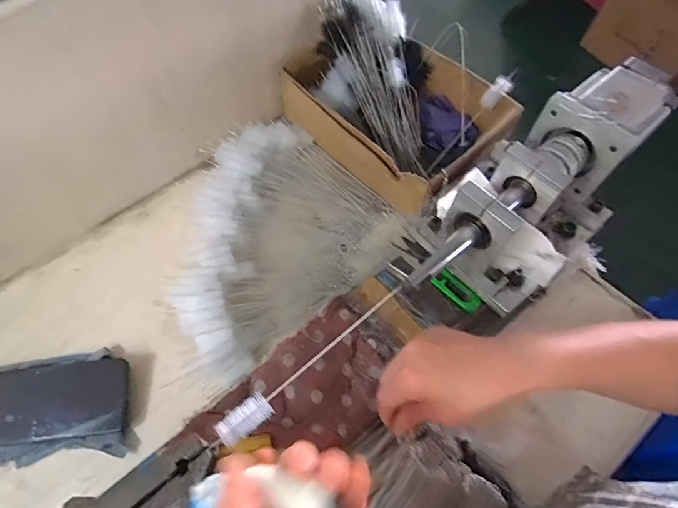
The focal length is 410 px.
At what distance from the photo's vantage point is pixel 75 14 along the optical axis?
385 millimetres

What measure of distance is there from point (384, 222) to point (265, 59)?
28.4 cm

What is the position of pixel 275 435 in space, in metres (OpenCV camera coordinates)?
(-0.060, 0.171, 0.379)

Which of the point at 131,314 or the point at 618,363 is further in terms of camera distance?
the point at 131,314

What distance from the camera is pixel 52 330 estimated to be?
0.474m

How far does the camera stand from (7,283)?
49.8 centimetres

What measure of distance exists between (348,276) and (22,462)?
41.2cm

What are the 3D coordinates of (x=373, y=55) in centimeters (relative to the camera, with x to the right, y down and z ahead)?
(4.5, -27.3, 57.8)

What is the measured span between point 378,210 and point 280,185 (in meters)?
0.139

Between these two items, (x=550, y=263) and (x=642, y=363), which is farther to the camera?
(x=550, y=263)

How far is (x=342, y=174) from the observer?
0.600 metres

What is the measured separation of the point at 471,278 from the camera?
0.441 meters

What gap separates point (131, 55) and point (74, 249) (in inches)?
10.40

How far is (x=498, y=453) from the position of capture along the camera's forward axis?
0.435 m

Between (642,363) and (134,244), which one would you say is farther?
(134,244)

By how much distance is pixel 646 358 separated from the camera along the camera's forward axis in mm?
312

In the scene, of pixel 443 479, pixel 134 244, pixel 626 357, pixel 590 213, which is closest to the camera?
pixel 626 357

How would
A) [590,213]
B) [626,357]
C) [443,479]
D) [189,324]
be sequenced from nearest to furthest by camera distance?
[626,357], [443,479], [189,324], [590,213]

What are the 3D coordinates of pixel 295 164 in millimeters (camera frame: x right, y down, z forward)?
(-63, -127, 580)

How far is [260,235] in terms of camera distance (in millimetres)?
530

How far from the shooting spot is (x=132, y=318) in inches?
19.37

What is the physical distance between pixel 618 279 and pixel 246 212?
1.675 m

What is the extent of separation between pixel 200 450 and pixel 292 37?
0.530m
